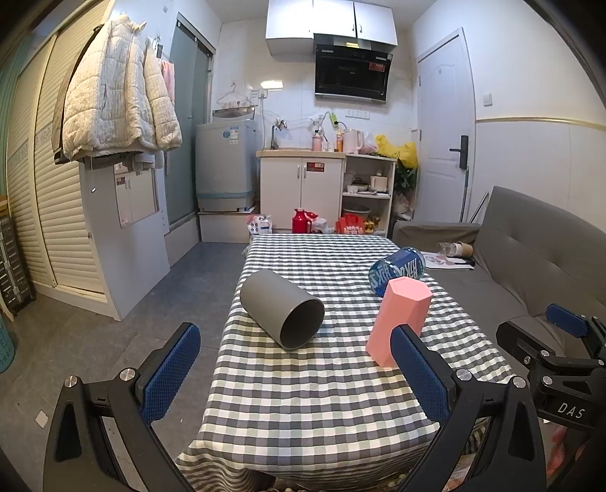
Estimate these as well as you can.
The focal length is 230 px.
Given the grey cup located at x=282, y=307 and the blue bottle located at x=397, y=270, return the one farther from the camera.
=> the blue bottle
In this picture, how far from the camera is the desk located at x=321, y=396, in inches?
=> 8.3 in
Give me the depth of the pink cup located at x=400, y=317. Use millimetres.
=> 222 mm
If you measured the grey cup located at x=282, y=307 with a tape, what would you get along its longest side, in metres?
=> 0.116 m
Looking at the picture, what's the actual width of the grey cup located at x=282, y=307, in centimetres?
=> 6.8 cm
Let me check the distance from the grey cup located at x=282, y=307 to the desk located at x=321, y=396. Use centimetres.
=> 10.7 cm
